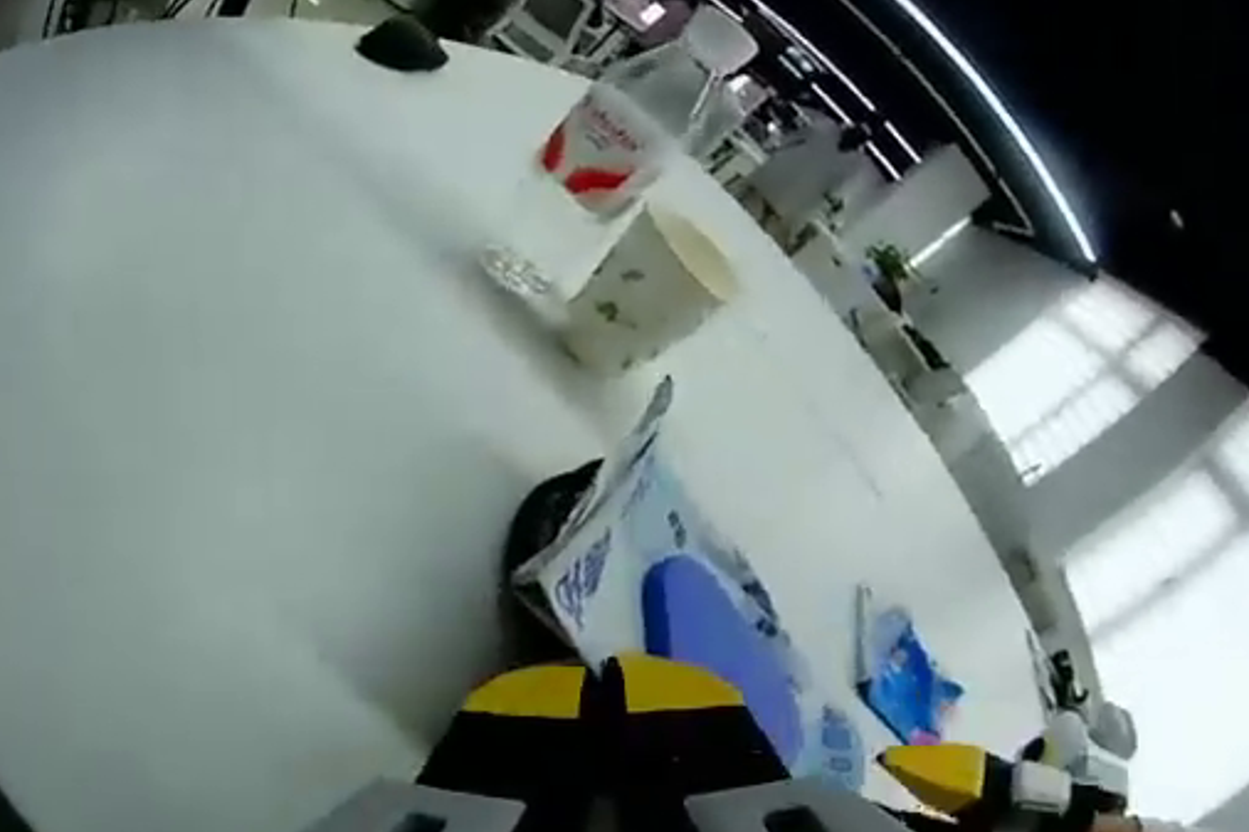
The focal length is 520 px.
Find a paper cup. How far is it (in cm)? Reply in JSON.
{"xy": [665, 280], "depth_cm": 22.6}
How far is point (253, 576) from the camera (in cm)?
11.6
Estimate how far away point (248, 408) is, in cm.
14.0
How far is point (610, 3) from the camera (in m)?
2.61
